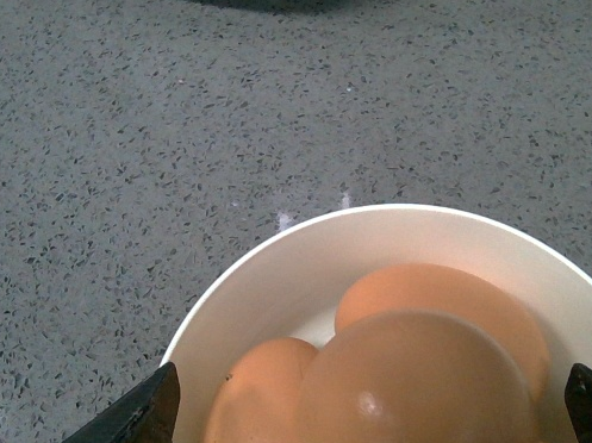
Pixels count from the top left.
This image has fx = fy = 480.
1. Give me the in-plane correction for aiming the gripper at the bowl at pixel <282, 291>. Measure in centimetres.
left: 1.9 cm, up: 0.1 cm
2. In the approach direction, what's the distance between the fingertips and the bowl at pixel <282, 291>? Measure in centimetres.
about 3.2 cm
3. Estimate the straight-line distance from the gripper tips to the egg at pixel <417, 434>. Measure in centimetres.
about 3.3 cm
